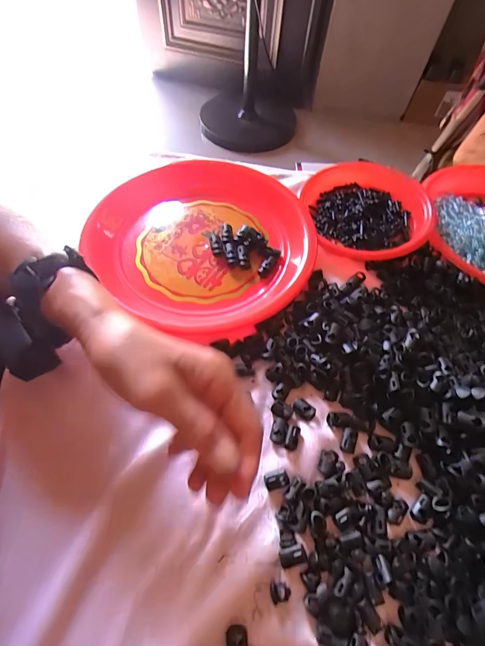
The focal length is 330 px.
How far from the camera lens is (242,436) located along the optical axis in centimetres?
20.4

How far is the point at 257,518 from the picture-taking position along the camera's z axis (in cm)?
26.4

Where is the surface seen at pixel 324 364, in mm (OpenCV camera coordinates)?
(76, 39, 310)

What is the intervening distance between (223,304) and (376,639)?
0.962 feet

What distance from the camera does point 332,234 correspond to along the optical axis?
16.31 inches

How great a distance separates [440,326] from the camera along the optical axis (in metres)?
0.351

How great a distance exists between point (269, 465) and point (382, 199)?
353mm

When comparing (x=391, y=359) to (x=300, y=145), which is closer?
(x=391, y=359)

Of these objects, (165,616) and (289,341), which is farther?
(289,341)

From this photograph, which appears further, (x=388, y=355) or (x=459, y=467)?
(x=388, y=355)

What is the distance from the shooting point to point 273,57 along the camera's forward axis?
1.317 metres

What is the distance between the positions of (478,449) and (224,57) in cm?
164.8

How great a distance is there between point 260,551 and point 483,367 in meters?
0.260

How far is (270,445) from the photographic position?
0.292 meters

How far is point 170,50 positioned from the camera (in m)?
1.345

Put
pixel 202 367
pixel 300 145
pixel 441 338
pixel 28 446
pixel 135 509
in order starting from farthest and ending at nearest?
1. pixel 300 145
2. pixel 441 338
3. pixel 28 446
4. pixel 135 509
5. pixel 202 367

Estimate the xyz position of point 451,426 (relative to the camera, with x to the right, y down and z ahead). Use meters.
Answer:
(0.175, 0.087, 0.278)

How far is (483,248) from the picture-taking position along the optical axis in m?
0.389

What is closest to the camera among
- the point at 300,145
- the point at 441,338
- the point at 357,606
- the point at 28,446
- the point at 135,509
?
the point at 357,606

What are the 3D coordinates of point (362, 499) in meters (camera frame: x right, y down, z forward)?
(0.096, 0.142, 0.268)

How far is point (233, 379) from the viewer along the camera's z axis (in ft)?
0.692

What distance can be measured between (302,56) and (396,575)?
172.2cm

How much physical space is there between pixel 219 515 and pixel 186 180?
1.261 ft
